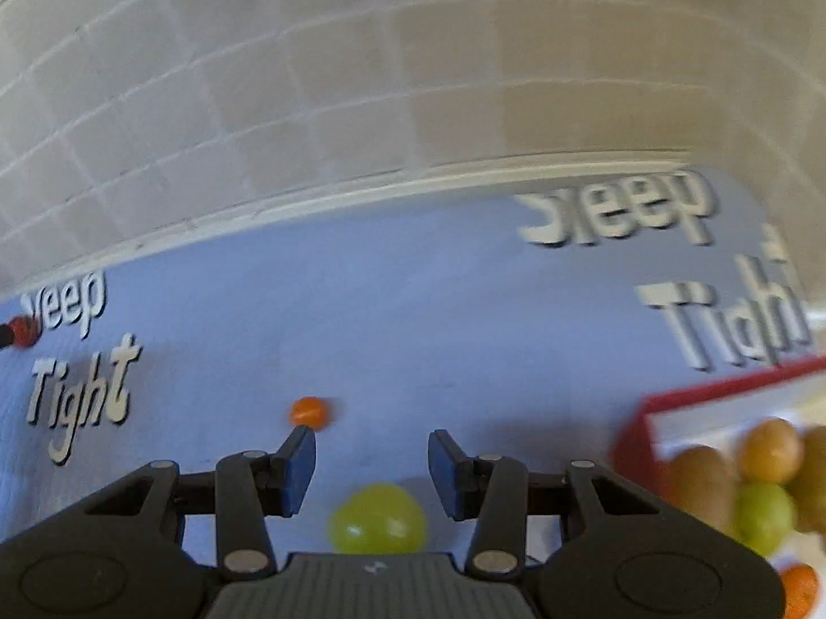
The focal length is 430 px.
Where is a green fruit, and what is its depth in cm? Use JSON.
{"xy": [376, 520], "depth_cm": 19.1}
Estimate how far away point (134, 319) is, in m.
0.359
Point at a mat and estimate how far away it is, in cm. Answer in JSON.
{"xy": [428, 342], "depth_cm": 28.4}
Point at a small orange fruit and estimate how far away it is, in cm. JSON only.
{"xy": [309, 411], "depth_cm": 26.2}
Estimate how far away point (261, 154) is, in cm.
33.1
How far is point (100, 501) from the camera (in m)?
0.066
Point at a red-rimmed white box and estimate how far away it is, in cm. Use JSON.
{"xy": [655, 416], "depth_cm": 17.6}
